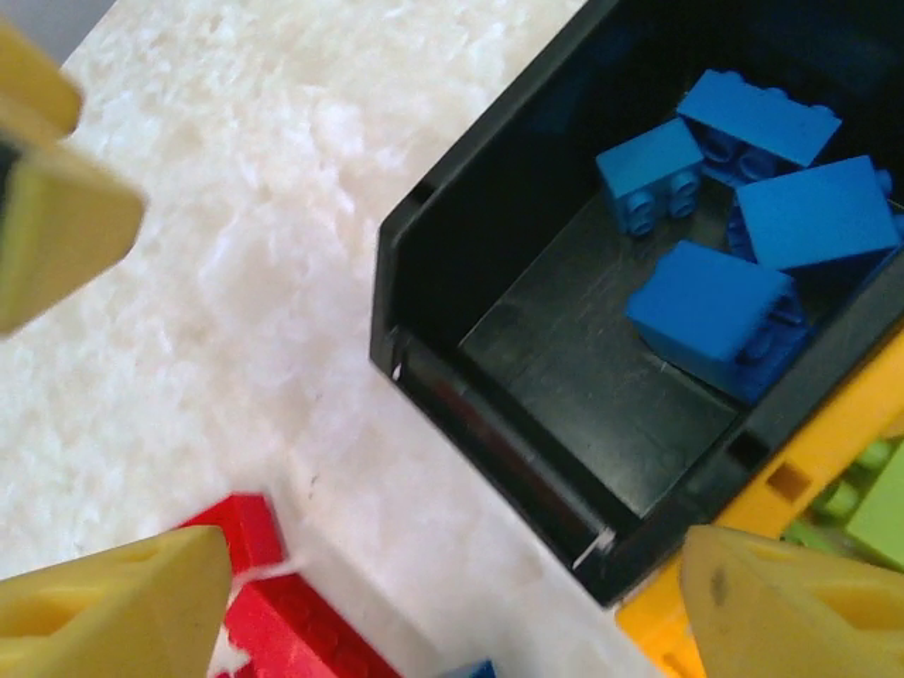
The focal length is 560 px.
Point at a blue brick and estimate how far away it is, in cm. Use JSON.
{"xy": [757, 134], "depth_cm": 18.2}
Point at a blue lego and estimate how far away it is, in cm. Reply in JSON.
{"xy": [716, 314], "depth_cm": 16.8}
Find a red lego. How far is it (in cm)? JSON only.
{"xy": [280, 620], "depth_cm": 19.8}
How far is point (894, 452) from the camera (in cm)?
14.7
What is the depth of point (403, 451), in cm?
23.3
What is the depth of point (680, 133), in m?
0.191
